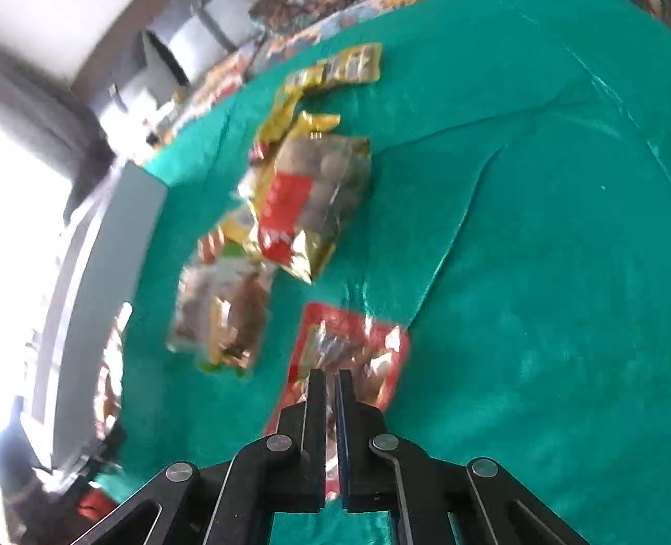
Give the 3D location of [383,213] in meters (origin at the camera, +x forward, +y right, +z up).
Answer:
(0.223, 0.034, 0.042)

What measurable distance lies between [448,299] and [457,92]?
192 millimetres

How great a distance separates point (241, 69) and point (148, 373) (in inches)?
25.77

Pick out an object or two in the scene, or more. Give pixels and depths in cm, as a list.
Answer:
- small red foil snack packet [370, 358]: 18.1 cm

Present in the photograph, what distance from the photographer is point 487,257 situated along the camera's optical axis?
0.17 metres

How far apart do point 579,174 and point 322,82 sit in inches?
11.11

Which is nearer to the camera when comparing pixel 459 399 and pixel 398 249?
pixel 459 399

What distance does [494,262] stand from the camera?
0.17m

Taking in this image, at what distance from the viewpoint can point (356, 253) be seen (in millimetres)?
221

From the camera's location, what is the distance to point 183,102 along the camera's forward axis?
2.351 ft

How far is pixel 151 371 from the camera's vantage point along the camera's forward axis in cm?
29.5

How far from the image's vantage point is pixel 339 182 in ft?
0.68

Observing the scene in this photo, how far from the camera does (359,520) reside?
0.472ft

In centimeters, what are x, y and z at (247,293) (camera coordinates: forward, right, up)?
(23.5, -6.6, -1.6)

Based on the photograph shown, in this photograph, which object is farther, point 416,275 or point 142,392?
point 142,392

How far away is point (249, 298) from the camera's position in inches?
9.22

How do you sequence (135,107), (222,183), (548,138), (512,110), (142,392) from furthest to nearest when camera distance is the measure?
(135,107), (222,183), (142,392), (512,110), (548,138)

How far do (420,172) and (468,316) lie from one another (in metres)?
0.11
